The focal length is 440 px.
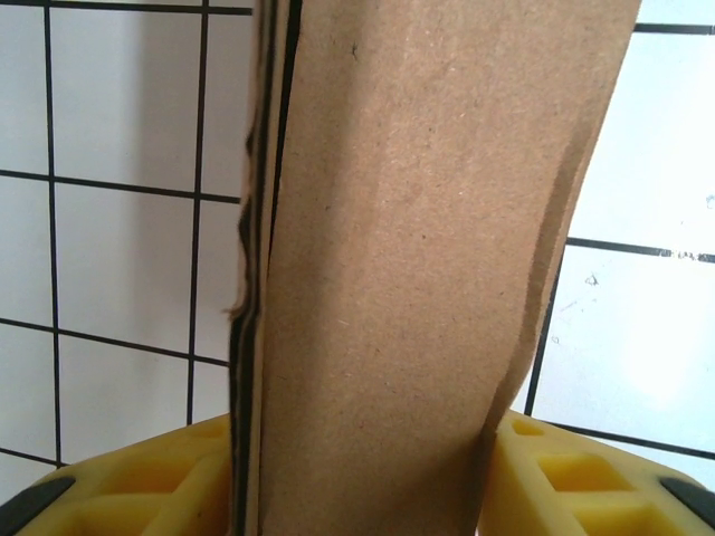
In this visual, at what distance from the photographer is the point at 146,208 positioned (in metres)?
0.262

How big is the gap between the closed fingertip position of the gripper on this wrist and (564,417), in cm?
18.2

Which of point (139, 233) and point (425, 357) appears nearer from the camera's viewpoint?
point (425, 357)

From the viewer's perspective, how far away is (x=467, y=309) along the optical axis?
7.0 centimetres

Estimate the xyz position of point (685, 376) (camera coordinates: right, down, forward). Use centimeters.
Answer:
(16.4, 5.3, 21.7)

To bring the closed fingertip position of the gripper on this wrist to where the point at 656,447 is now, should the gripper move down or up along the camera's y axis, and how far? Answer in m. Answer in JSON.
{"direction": "down", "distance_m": 0.057}

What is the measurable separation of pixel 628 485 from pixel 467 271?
3.8cm

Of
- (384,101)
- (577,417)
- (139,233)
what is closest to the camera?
(384,101)

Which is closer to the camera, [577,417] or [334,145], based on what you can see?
[334,145]

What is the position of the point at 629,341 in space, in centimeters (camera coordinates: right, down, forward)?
(13.8, 3.5, 22.0)

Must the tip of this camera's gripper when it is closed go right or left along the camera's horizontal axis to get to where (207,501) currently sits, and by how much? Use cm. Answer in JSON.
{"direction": "left", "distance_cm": 2.3}

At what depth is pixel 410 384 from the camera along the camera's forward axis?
0.072 metres

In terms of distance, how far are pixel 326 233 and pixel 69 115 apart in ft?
0.898

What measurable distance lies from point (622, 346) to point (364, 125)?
21.7 centimetres

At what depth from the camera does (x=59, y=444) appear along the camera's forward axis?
30.8 centimetres

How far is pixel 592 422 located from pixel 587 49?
0.223 metres

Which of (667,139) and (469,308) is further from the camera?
(667,139)

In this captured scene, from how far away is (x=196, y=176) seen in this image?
0.252 m

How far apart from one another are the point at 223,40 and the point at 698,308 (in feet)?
0.908

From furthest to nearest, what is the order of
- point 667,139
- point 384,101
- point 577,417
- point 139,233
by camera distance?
point 139,233, point 577,417, point 667,139, point 384,101

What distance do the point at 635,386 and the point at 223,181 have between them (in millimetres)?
244

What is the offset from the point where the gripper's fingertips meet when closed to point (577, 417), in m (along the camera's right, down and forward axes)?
(0.116, 0.043, 0.138)

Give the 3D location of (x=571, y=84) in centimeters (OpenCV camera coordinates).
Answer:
(3.0, -2.6, 6.1)

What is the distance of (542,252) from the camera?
6.9 cm

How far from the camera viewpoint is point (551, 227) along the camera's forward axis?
6.8cm

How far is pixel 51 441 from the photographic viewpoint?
1.012 ft

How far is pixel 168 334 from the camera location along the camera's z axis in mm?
274
